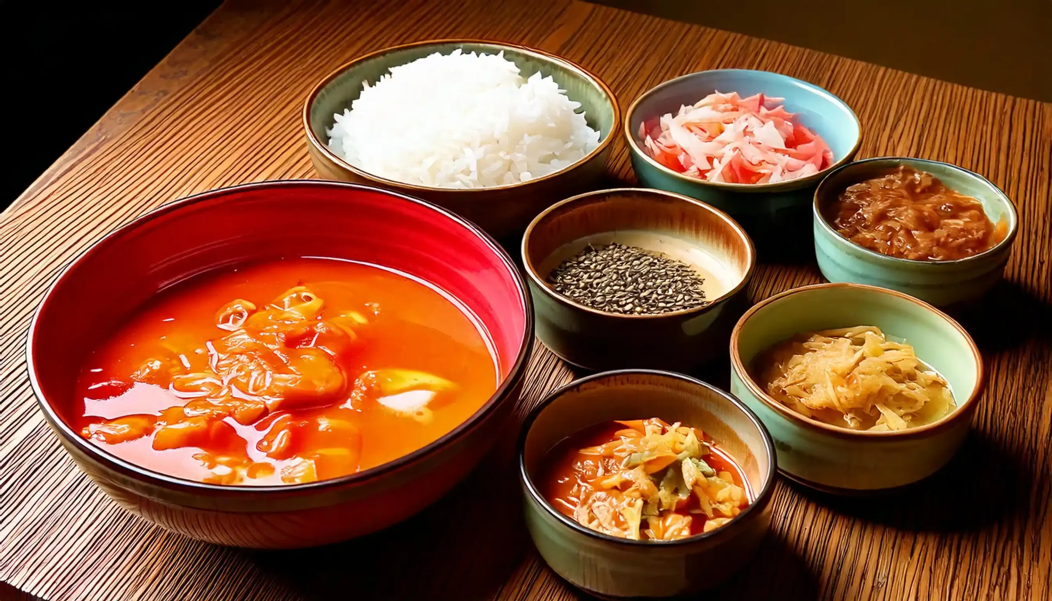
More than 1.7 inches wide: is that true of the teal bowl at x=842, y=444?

Yes.

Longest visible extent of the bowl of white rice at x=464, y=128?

Roughly 6.4 inches.

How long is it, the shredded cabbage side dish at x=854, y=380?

Roughly 3.3 inches.

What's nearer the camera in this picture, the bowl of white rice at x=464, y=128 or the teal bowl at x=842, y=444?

The teal bowl.

